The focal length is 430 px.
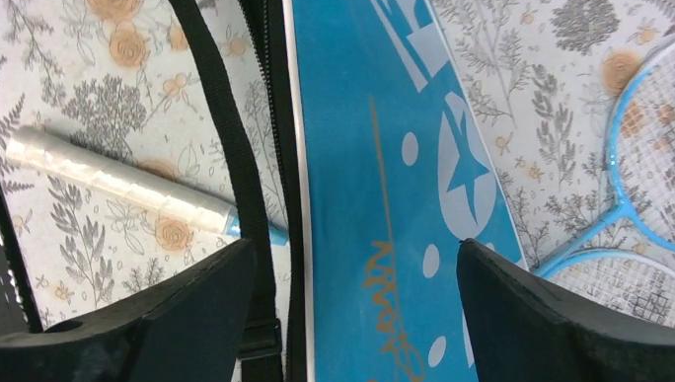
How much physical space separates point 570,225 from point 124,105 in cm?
39.0

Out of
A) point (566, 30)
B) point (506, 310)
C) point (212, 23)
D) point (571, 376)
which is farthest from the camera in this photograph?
point (566, 30)

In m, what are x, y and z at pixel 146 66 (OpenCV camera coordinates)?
(-0.147, -0.096, 0.335)

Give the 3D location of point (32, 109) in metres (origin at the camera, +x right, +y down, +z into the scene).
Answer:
(-0.231, -0.062, 0.331)

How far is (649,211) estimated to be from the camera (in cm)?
38.1

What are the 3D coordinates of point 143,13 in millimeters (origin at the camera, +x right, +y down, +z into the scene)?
(-148, -136, 332)

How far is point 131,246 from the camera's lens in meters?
0.345

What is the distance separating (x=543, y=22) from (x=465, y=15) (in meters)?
0.070

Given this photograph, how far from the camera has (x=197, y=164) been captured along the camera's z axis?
344 millimetres

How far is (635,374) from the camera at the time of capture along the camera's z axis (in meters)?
0.052

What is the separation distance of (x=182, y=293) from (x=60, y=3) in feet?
1.085

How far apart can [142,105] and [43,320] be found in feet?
0.615

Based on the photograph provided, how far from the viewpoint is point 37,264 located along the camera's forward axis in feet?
1.116

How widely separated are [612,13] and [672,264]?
9.44 inches

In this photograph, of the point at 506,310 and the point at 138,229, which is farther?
the point at 138,229

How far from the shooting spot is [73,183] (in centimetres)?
32.0

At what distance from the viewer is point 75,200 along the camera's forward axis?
33.9cm

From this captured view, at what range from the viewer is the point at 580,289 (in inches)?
15.00

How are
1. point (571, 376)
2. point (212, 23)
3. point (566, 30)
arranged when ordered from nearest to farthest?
point (571, 376) → point (212, 23) → point (566, 30)

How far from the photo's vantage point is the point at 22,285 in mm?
340

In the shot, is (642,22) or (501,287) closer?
(501,287)

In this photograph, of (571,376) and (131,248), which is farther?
(131,248)

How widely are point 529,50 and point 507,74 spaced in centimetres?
2.8
